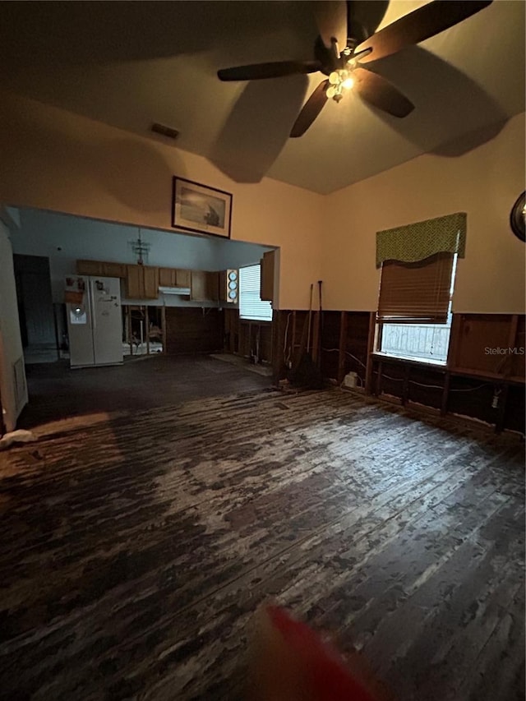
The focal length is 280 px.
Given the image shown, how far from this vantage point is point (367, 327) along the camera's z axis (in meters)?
4.23

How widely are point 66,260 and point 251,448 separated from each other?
266 inches

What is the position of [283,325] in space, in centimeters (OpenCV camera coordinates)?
(35, -42, 473)

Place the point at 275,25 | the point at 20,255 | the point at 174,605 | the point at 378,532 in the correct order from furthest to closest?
the point at 20,255
the point at 275,25
the point at 378,532
the point at 174,605

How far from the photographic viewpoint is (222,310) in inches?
335

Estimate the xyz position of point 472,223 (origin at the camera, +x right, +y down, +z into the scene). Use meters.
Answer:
(2.27, -1.38, 3.08)

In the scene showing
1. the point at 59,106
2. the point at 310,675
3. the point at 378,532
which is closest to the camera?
the point at 310,675

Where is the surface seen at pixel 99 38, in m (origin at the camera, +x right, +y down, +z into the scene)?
(-1.18, -2.26, 2.06)

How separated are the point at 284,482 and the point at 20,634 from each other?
4.93 feet

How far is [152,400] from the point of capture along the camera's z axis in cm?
395

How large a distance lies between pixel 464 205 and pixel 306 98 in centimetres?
204

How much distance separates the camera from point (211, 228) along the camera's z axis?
12.4ft

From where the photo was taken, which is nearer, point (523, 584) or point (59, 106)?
point (523, 584)

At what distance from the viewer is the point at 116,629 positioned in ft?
3.69

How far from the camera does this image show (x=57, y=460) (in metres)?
2.35

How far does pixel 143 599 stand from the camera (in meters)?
1.25

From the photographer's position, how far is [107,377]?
521cm

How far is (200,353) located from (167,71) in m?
6.38

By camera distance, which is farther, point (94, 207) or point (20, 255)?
point (20, 255)

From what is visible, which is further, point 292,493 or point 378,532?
point 292,493

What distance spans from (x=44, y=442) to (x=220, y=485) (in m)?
1.83

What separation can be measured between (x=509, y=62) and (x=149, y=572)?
13.8 ft

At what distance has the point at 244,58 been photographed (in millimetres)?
2236
